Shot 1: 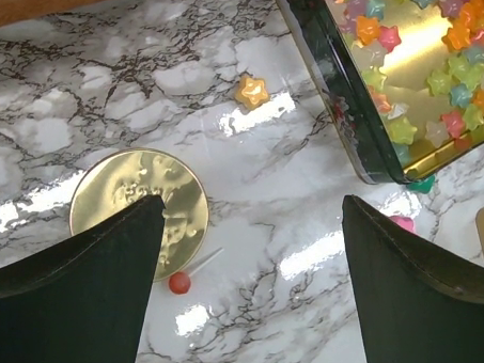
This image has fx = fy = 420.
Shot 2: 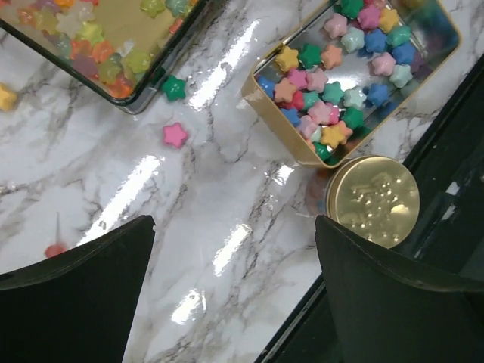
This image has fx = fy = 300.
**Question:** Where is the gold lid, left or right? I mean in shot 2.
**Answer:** right

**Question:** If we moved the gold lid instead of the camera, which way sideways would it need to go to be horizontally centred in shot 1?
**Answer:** right

